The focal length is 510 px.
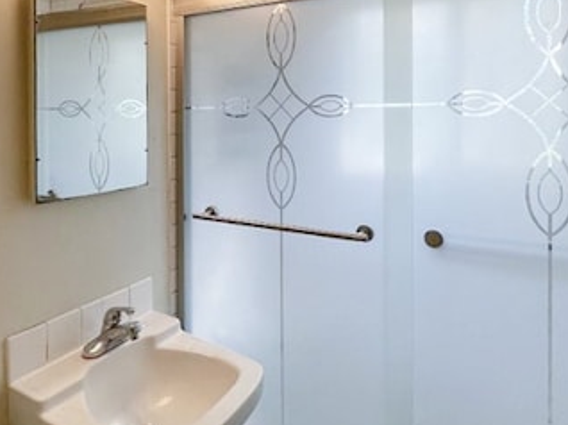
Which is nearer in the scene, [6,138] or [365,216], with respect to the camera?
[6,138]

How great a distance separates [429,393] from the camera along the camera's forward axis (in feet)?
5.03

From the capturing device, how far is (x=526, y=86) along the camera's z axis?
1.35 metres

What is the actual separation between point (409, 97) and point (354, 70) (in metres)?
0.18

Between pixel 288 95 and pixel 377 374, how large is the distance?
90 cm

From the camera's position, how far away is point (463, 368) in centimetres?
148

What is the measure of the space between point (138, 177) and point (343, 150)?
639 mm

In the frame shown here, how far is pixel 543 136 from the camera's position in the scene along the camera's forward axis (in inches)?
53.0

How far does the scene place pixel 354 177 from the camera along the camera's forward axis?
1571mm

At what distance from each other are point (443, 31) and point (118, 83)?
0.92 meters

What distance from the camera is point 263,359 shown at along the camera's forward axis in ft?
5.86

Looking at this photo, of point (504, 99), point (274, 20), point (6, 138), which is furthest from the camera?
point (274, 20)

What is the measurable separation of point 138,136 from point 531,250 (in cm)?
114

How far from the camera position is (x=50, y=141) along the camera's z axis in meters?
1.21

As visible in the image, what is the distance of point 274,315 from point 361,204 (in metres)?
0.49

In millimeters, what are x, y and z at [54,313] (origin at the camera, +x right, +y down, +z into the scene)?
(-609, 265, 1285)

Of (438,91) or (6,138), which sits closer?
(6,138)

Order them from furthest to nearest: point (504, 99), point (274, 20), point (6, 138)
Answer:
1. point (274, 20)
2. point (504, 99)
3. point (6, 138)

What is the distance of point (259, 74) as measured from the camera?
5.50 ft

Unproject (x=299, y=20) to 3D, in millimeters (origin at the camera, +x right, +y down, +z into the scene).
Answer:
(40, -608, 1599)

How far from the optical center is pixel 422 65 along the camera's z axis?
4.78 ft

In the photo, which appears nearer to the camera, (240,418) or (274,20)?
(240,418)

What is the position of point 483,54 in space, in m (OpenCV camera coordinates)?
(0.51, -0.42, 1.39)
